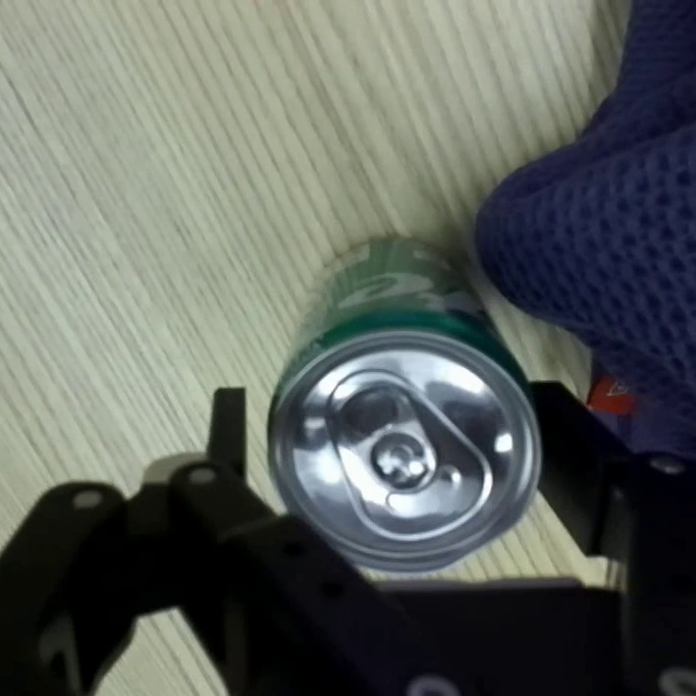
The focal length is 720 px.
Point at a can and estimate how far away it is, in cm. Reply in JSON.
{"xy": [402, 415], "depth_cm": 14.4}
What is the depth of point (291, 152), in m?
0.229
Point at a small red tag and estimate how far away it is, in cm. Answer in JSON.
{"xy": [613, 401], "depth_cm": 22.0}
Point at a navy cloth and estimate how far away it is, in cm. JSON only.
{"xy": [677, 237], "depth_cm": 15.9}
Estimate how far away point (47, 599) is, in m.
0.091
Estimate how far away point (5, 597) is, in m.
0.091
